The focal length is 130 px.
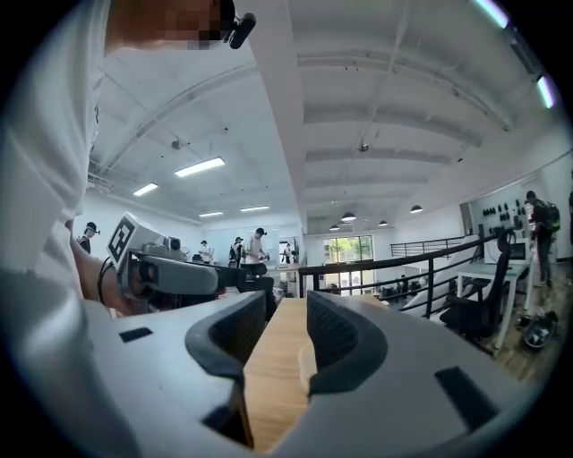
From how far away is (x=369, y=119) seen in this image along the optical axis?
1958 millimetres

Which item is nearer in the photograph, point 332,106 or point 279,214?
point 332,106

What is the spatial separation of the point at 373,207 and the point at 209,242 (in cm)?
800.9

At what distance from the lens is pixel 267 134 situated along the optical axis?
8.452ft

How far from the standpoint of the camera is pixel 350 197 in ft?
18.621

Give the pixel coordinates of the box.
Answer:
(306, 364)

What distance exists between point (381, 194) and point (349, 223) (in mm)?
2037

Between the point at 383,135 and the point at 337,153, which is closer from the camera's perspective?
the point at 383,135

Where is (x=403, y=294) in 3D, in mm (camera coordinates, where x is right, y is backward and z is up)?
(1367, -1173, -785)

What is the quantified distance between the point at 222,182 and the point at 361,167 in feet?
15.532

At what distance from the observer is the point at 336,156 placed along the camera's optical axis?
337.1 cm

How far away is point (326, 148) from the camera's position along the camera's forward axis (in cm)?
316.4

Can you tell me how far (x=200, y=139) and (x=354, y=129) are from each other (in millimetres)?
3408

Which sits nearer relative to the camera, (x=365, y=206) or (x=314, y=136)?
(x=314, y=136)

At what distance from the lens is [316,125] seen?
2.441 m

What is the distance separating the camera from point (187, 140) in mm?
2308

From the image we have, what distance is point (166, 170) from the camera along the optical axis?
307.5cm

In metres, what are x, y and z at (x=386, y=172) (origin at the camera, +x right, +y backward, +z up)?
(3.609, -3.980, 1.969)
